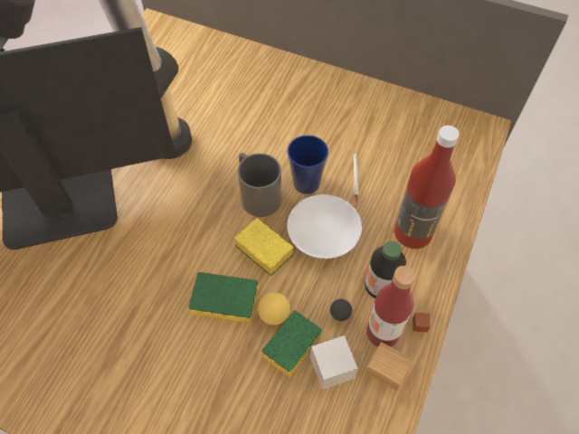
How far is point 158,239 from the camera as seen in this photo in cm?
113.7

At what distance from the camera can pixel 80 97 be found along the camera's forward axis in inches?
37.61

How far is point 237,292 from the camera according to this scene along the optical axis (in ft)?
3.43

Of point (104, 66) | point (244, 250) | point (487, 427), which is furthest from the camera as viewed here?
point (487, 427)

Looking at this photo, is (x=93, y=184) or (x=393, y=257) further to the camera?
(x=93, y=184)

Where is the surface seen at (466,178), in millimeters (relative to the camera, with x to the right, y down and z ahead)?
(369, -80, 1214)

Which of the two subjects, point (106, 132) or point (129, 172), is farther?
point (129, 172)

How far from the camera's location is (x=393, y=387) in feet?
3.20

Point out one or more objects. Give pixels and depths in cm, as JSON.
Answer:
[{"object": "sponge", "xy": [263, 246], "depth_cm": 109.2}, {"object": "bottle", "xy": [384, 267], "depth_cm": 98.0}]

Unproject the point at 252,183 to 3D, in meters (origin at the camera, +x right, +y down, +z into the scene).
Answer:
(-0.075, -0.068, 1.196)

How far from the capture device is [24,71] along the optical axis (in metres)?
0.89

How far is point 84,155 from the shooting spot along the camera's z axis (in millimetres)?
1074

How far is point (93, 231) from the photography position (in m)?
1.14

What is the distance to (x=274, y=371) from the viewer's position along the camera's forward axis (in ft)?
3.28

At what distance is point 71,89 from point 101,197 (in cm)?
29.3

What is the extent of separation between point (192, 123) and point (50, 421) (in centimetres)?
66.4

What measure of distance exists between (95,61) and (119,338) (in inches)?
18.70

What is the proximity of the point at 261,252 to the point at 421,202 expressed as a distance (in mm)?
305
